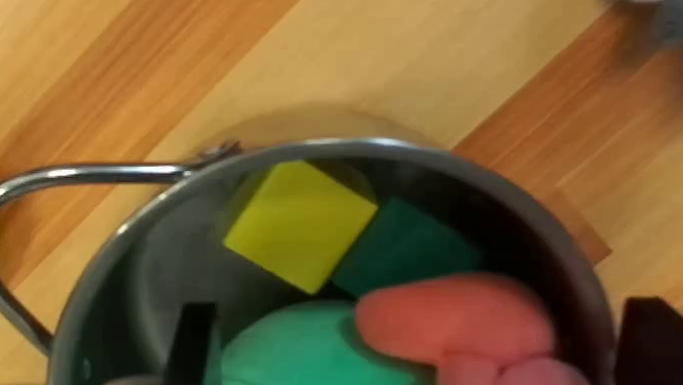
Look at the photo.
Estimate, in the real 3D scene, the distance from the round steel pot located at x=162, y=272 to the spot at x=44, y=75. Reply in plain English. My estimate is 6.4 cm.
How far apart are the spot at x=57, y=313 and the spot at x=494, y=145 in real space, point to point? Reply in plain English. It comes to 14.5 cm.
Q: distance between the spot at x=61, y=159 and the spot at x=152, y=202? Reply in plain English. 7.2 cm or so.
